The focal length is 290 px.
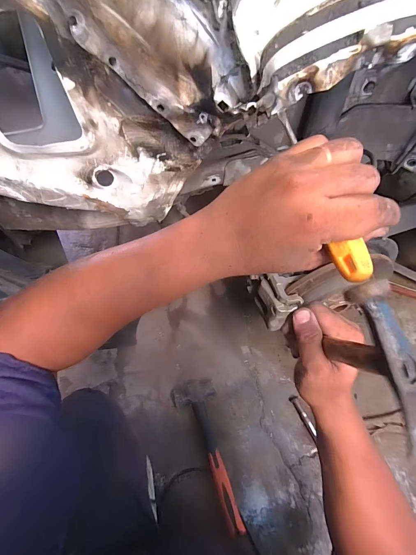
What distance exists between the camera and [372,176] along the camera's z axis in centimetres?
19.9

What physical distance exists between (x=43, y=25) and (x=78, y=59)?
1.45 inches

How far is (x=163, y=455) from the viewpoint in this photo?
0.83 m

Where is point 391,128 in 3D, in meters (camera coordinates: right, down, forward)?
(0.395, -0.319, 0.631)

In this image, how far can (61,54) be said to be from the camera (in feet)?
0.99

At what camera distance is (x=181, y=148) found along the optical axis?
37.3 cm

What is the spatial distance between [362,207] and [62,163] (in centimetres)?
37.4

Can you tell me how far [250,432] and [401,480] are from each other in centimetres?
41.4

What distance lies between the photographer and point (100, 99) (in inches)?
13.51

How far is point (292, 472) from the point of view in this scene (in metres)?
0.81

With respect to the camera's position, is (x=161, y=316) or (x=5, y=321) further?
(x=161, y=316)

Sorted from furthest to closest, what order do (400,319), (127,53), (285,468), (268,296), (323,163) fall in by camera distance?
(400,319)
(285,468)
(268,296)
(127,53)
(323,163)

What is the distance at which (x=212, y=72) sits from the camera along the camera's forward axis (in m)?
0.31

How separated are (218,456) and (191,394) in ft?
0.57

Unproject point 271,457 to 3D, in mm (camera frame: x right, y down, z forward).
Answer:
(178, 508, 829)

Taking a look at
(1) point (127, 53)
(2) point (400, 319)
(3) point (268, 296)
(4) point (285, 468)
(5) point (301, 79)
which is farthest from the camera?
(2) point (400, 319)

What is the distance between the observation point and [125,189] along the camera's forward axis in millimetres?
409

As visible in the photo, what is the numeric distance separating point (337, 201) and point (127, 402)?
2.886ft

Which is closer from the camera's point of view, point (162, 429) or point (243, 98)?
point (243, 98)

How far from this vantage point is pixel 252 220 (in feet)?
0.70

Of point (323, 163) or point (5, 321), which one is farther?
point (5, 321)

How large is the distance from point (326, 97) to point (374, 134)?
20.9 cm

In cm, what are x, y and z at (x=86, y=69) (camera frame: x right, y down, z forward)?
(-13.3, -22.7, 32.1)
